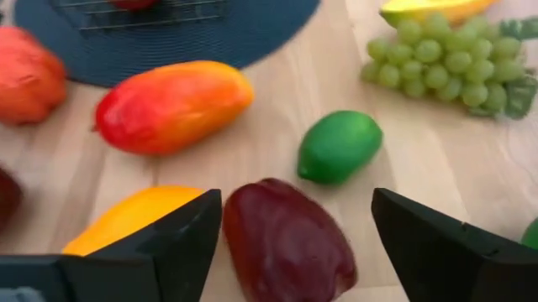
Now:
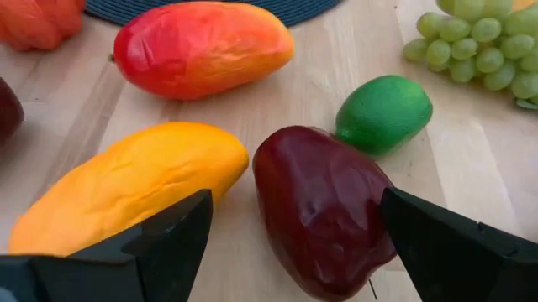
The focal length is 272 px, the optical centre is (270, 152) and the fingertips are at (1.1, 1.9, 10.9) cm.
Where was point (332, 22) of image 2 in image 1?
[293, 51]
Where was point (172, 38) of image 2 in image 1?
[141, 109]
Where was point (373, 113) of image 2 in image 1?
[325, 152]
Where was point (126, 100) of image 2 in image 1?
[113, 157]
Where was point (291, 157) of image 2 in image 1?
[253, 214]
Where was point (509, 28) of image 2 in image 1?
[448, 46]
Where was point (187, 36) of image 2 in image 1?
[153, 106]
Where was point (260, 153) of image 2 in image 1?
[228, 206]
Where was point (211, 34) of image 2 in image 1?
[174, 101]
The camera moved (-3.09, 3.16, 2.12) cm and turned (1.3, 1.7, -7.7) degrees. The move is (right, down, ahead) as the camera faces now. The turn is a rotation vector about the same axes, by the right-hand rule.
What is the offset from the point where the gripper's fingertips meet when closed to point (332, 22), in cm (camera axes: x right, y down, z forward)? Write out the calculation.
In image 1: (293, 51)
Lens distortion: small
With the camera's turn undone = (293, 51) rotated by (-1.3, -1.7, 7.7) degrees = (298, 62)
Parallax in y = 62 - 22 = 40 px
Pixels from centre = 62 - 152 = -90 px
Depth = (focal length × move down - pixels from centre × move ahead) / parallax = (272 × 3.16 - (-90) × 2.12) / 40 = (859.52 - (-190.8)) / 40 = 1050.32 / 40 = 26.3 cm
Right of the camera = (x - centre x) × depth / focal length = (332 - 270) × 26.3 / 272 = 6.0 cm
Down from the camera = (y - centre y) × depth / focal length = (22 - 152) × 26.3 / 272 = -12.6 cm
Offset = (right, down, depth) - fingertips = (6.0, -12.6, 26.3) - (1.1, 1.9, 10.9) = (4.9, -14.5, 15.4) cm
Would closing now pinch that exact spot? no
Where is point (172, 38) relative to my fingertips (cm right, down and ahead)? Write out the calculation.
In image 1: (141, 109)
Lens distortion: small
With the camera's turn undone = (141, 109) rotated by (-1.3, -1.7, 7.7) degrees = (138, 97)
Parallax in y = 97 - 38 = 59 px
Pixels from centre = 97 - 152 = -55 px
Depth = (focal length × move down - pixels from centre × move ahead) / parallax = (272 × 3.16 - (-55) × 2.12) / 59 = (859.52 - (-116.6)) / 59 = 976.12 / 59 = 16.5 cm
Right of the camera = (x - centre x) × depth / focal length = (172 - 270) × 16.5 / 272 = -5.9 cm
Down from the camera = (y - centre y) × depth / focal length = (38 - 152) × 16.5 / 272 = -6.9 cm
Offset = (right, down, depth) - fingertips = (-5.9, -6.9, 16.5) - (1.1, 1.9, 10.9) = (-7.0, -8.8, 5.6) cm
Would closing now pinch that exact spot? no
